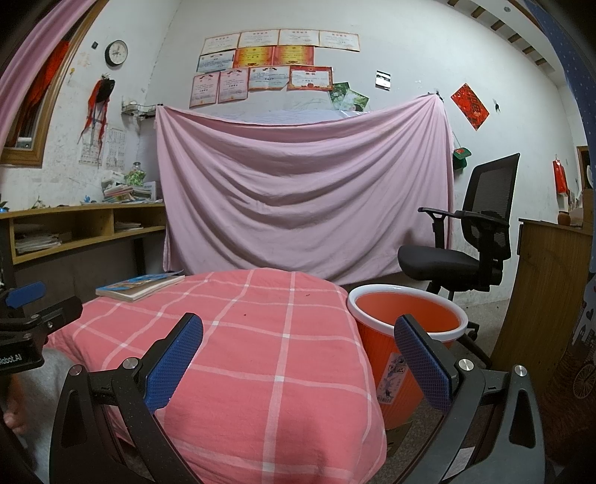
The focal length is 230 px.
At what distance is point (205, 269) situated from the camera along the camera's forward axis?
4.016 ft

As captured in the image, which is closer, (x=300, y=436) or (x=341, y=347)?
(x=300, y=436)

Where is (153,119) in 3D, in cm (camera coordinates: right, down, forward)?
(-98.8, -89.6, 118.6)

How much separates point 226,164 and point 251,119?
319mm

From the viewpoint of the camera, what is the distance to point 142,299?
367 millimetres

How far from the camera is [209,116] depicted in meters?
1.133

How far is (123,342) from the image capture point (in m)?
0.227

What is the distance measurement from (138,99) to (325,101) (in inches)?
51.94

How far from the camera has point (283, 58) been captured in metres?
1.131

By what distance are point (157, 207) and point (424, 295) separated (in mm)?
1341

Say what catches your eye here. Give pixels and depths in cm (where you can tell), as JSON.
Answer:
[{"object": "black office chair", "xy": [469, 242], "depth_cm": 96.0}, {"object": "wooden cabinet", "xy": [540, 290]}, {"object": "blue book", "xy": [142, 287], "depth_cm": 41.6}, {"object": "red checked cloth", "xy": [261, 354], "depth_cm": 25.4}]

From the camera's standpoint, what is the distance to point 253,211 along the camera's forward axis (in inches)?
48.80

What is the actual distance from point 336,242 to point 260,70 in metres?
1.214

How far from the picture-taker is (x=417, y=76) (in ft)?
3.681

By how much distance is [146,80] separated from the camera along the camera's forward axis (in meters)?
1.087

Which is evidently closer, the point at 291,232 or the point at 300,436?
the point at 300,436

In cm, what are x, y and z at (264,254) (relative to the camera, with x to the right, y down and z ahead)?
(-16.7, 3.5, 124.7)

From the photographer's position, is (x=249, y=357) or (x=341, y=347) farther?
(x=341, y=347)
